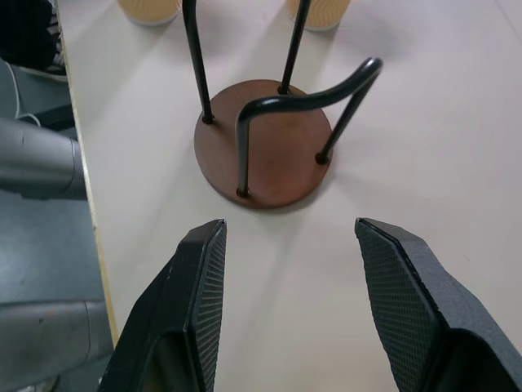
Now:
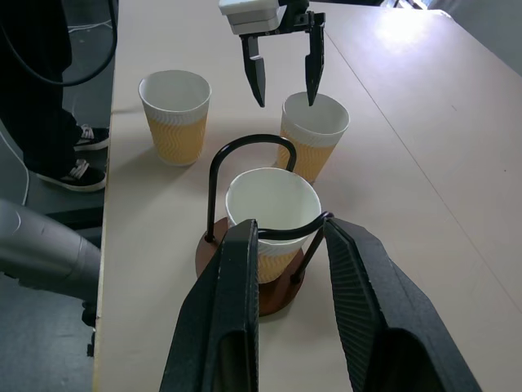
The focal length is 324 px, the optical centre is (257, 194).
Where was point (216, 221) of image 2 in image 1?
[213, 97]
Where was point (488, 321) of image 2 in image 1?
out of view
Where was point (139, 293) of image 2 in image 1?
[135, 196]
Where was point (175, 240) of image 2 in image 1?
[167, 126]
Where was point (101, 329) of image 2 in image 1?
[101, 241]
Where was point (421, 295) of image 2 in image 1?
on the gripper
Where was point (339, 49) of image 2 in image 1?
out of view
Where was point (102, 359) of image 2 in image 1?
[109, 272]
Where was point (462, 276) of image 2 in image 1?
out of view
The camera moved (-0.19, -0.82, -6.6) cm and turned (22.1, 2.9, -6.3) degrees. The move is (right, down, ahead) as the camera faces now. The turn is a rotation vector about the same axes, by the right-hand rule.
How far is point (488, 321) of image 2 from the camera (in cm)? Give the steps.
In image 1: out of view, so can't triangulate
Depth ≈ 31.7 cm
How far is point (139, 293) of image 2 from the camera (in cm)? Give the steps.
In image 1: (135, 196)
Lens distortion: small
Corrected for the turn = (135, 196) rotated by (-22.1, -2.9, 6.3) degrees = (99, 313)
Shift in x = 99 − 139 = -40 px
Pixels from centre = 99 − 257 = -158 px
Depth = (focal length × move right − pixels from centre × move ahead) / shift = (324 × (-0.19) − (-158) × (-6.6)) / (-40) = (-61.56 − 1042.8) / (-40) = -1104.36 / (-40) = 27.6 cm
